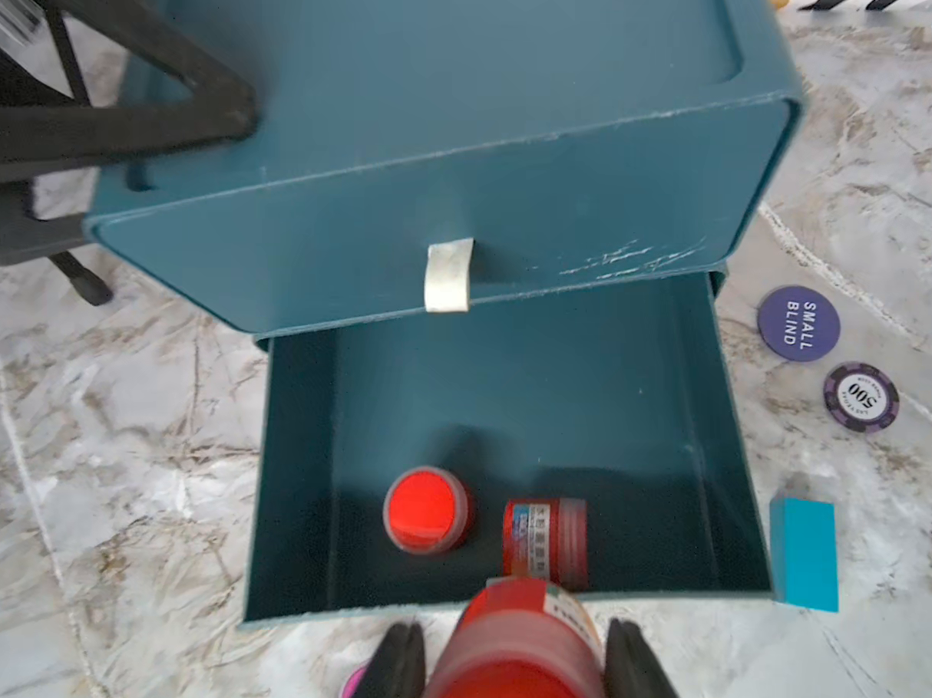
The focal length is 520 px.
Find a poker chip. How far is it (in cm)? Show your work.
Position in the image: (860, 396)
Endpoints: (824, 397), (897, 397)
Apparent size = 897 − 824 = 73 px
True size ≈ 4.2 cm
Depth = focal length × true size ÷ apparent size = 520 × 4.2 ÷ 73 = 29.9 cm
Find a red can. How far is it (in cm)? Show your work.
Position in the image: (543, 534)
Endpoints: (503, 545), (587, 543)
Apparent size = √((587 − 503)² + (545 − 543)²) = 84 px
True size ≈ 3.4 cm
Depth = focal length × true size ÷ apparent size = 520 × 3.4 ÷ 84 = 21.0 cm
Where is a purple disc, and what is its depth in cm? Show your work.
Position in the image: (799, 326)
Endpoints: (772, 349), (825, 297)
Apparent size = √((825 − 772)² + (349 − 297)²) = 74 px
True size ≈ 4.8 cm
Depth = focal length × true size ÷ apparent size = 520 × 4.8 ÷ 74 = 33.7 cm
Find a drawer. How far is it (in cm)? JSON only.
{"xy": [523, 74], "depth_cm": 13.6}
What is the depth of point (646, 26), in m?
0.14
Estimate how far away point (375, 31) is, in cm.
15.0
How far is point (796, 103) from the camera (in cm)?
12.3
